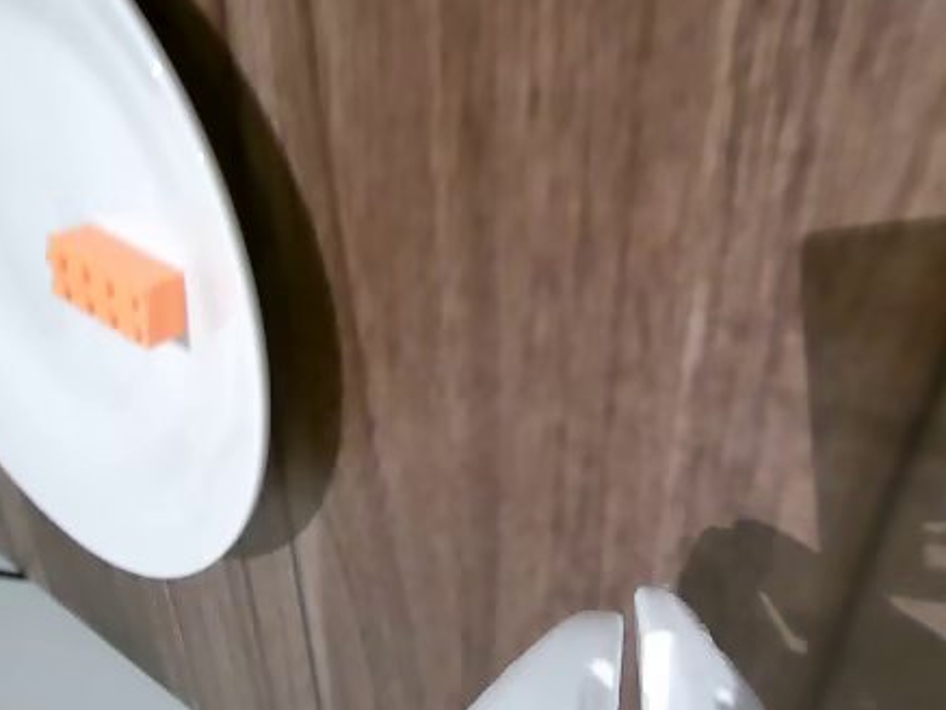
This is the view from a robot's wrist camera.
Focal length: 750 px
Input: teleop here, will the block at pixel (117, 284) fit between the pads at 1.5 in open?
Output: yes
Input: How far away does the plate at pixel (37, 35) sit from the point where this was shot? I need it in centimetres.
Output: 18.7 cm
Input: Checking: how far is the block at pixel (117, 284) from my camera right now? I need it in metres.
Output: 0.178 m
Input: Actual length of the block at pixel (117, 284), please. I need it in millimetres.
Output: 38 mm
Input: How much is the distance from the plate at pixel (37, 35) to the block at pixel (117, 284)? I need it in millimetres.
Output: 68 mm
